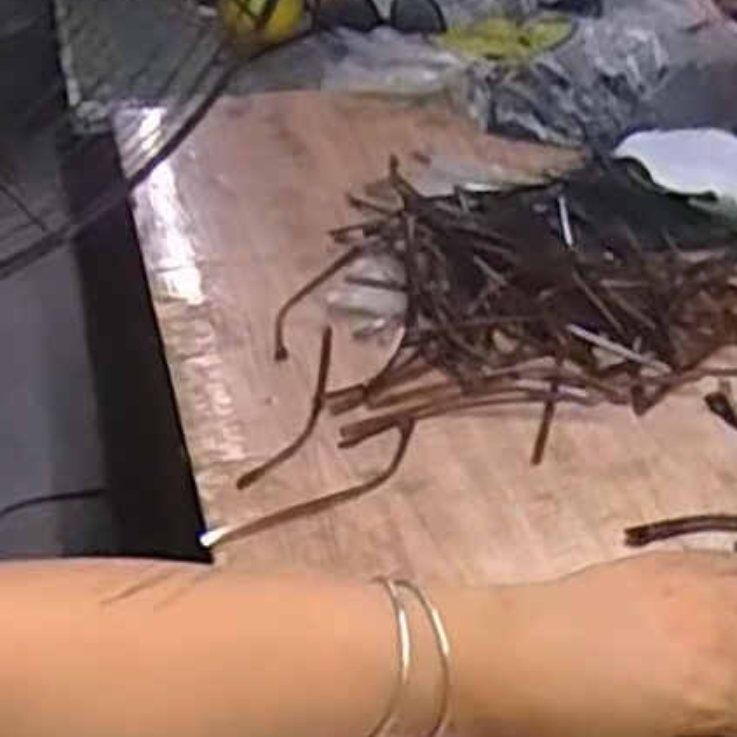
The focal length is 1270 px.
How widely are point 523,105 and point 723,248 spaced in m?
0.207

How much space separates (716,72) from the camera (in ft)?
3.139

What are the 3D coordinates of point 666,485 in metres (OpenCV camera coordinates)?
(0.151, 0.059, 0.637)

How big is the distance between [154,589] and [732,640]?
212mm

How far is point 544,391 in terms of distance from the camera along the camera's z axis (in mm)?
688

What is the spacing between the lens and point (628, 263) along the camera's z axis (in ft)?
2.498

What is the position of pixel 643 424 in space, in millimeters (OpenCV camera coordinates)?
(148, 30, 676)

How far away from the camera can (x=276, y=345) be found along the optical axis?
0.729 metres

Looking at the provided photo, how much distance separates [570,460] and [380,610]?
0.830 ft

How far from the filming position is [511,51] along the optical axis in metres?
0.965

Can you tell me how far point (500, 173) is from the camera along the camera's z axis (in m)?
0.876

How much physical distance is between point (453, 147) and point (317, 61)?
17.7 cm

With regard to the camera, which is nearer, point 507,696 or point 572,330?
point 507,696

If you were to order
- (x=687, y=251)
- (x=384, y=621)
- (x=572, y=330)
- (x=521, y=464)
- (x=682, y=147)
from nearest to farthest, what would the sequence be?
1. (x=384, y=621)
2. (x=521, y=464)
3. (x=572, y=330)
4. (x=687, y=251)
5. (x=682, y=147)

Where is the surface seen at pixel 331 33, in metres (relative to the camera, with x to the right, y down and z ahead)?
(-0.028, -0.264, 1.062)

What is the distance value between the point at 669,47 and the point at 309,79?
274 millimetres

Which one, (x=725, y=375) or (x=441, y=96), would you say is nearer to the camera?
(x=725, y=375)

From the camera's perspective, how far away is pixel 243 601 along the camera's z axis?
0.395 metres

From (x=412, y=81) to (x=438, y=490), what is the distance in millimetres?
439

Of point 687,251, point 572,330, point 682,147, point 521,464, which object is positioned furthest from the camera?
point 682,147

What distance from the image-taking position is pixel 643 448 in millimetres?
659

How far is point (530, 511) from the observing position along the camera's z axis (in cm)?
61.7

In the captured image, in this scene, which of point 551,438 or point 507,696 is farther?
point 551,438
